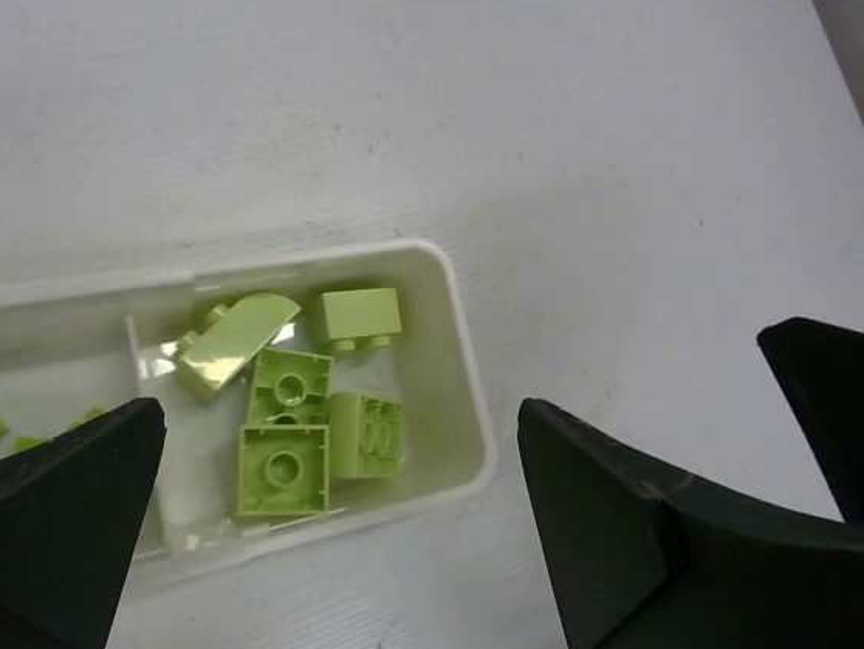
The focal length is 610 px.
Hey, can you tell me if the small green lego near (x=281, y=457) is wider than 70 mm?
Answer: No.
With the wrist camera held in place, toward which side should the small green lego near (x=281, y=457) be moved to centre it horizontally in the image?
Answer: Right.
If the small green lego near (x=281, y=457) marks the destination, how far should the glossy lime brick near (x=366, y=423) travel left/right, up/down and forward/back as the camera sees it?
Answer: Left: 31 mm, down: 11 mm, back: 12 mm.
